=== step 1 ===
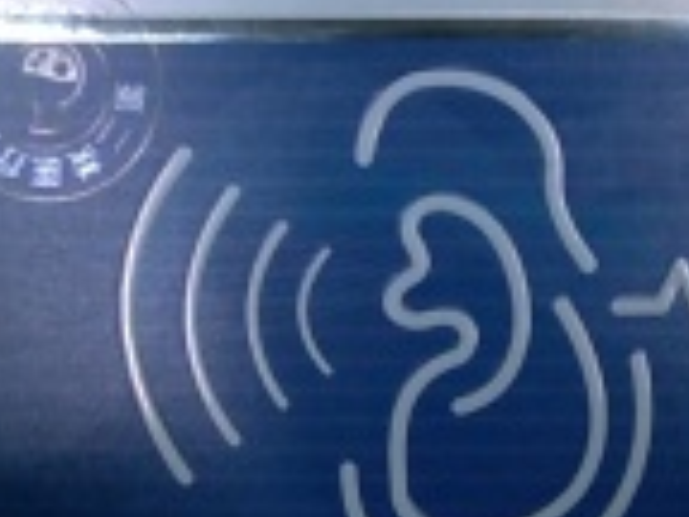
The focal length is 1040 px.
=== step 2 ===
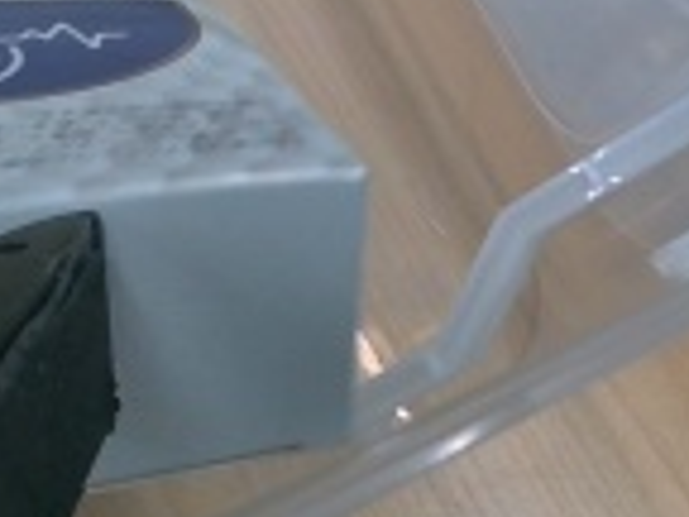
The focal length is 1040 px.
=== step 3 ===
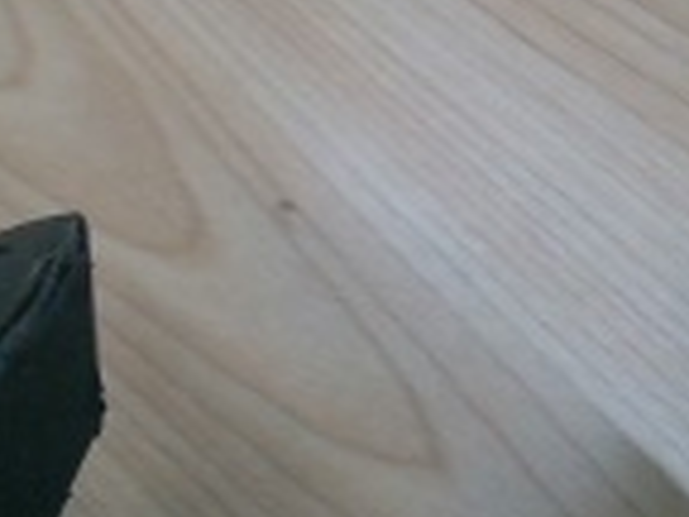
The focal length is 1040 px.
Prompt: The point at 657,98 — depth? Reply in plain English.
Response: Depth: 14.4 cm.

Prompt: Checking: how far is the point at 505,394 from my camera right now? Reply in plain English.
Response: 12.4 cm or so.

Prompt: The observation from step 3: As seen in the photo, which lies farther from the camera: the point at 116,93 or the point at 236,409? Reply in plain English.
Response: The point at 116,93 is further away.

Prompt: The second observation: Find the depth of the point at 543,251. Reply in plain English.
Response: I'd estimate 25.4 cm.

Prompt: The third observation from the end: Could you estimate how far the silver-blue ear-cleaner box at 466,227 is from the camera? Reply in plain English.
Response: I'd say 6.8 cm.

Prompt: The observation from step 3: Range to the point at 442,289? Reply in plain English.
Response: It's about 13.0 cm away.

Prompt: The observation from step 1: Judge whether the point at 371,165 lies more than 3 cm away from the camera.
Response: Yep.

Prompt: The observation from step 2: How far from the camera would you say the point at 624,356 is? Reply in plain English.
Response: The camera is 24.9 cm from the point at 624,356.

